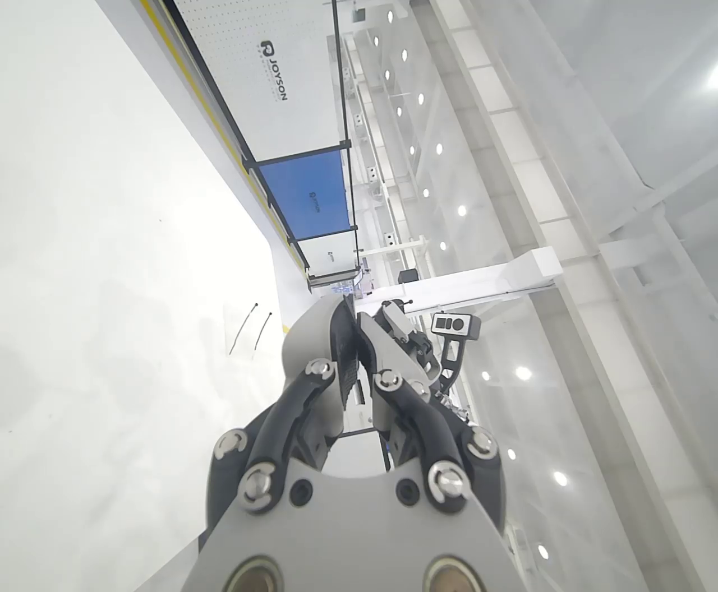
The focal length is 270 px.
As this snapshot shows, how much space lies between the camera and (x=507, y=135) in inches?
132.84

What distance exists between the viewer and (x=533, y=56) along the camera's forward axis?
3.03 m

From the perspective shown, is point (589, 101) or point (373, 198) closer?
point (589, 101)

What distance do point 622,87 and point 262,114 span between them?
130.92 inches

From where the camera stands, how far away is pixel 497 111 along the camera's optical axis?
3.46 m

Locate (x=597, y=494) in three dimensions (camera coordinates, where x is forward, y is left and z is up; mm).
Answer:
(2773, -2798, -2097)

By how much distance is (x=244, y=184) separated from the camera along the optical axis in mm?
2349

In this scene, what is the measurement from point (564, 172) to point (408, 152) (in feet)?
12.69

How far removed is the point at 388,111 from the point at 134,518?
7.86 meters

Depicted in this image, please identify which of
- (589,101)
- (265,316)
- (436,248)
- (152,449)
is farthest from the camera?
(436,248)

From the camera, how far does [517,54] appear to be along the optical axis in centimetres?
324.6

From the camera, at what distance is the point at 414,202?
6114mm

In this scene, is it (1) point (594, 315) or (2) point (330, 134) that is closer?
(2) point (330, 134)

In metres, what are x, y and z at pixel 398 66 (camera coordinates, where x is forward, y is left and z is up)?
(5.591, -0.989, 5.502)

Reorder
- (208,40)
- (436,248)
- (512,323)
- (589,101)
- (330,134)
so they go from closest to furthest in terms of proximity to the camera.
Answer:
(208,40)
(330,134)
(589,101)
(512,323)
(436,248)

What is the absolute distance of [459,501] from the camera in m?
0.06

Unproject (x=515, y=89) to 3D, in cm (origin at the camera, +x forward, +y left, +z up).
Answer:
(340.8, -221.6, 307.8)

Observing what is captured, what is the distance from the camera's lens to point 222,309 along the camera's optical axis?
434mm

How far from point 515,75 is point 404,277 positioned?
3.18 metres

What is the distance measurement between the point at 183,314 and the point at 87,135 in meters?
0.20

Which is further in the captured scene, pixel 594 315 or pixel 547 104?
pixel 547 104

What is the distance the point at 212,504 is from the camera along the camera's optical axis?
6.4 cm

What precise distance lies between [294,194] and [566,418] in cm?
432.0
